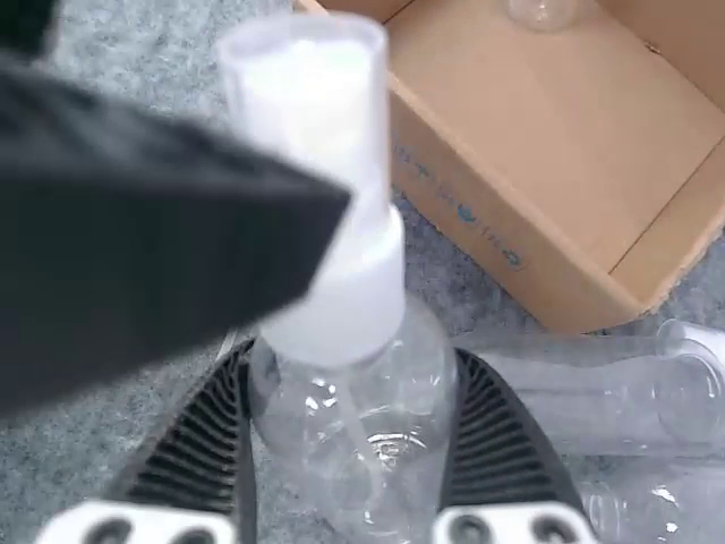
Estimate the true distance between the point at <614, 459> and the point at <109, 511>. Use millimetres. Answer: 185 millimeters
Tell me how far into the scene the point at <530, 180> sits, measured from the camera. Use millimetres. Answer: 228 millimeters
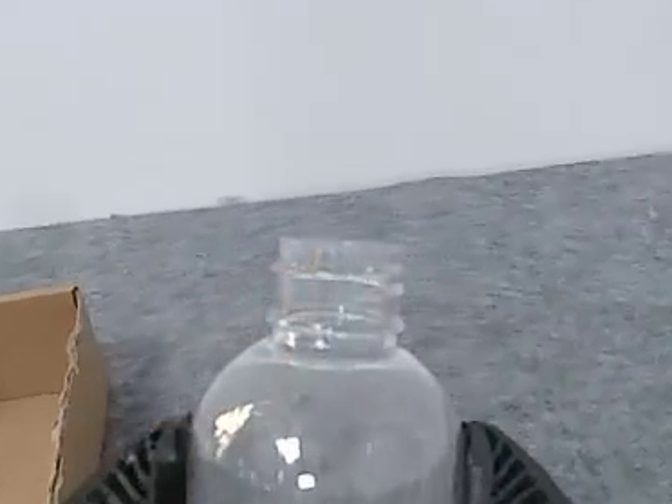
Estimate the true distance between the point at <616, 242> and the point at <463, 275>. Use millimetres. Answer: 68 millimeters
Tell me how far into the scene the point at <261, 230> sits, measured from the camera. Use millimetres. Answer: 409 millimeters
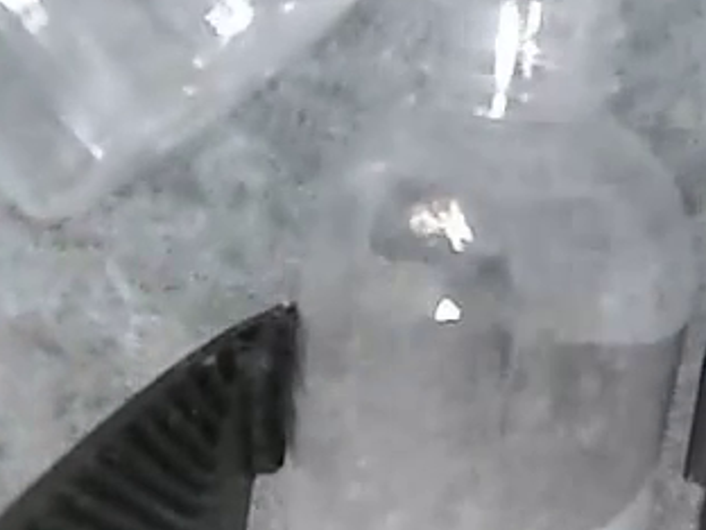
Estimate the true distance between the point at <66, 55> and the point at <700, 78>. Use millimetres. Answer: 78 millimeters
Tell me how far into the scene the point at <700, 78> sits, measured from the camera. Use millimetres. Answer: 125 millimeters
